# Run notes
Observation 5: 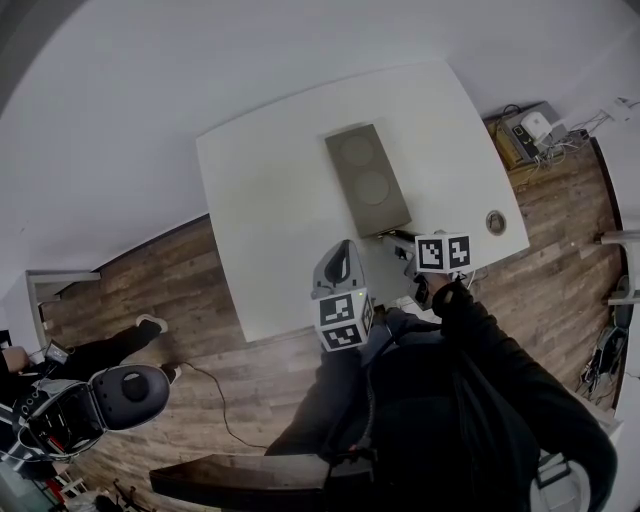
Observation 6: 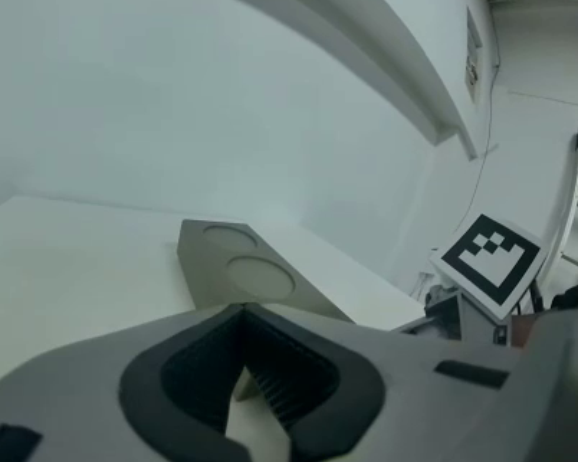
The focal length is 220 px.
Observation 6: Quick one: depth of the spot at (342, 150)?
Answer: 756 mm.
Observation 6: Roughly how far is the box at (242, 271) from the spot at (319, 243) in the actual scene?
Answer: 421 mm.
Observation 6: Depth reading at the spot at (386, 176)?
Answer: 1005 mm.
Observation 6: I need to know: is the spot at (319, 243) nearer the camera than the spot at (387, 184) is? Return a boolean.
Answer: True
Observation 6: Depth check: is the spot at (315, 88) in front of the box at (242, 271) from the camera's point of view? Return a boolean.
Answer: False
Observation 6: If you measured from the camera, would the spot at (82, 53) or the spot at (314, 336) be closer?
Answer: The spot at (314, 336).
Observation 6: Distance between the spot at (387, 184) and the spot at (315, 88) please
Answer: 641 mm.
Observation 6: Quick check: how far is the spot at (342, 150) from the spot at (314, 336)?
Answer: 774 mm.
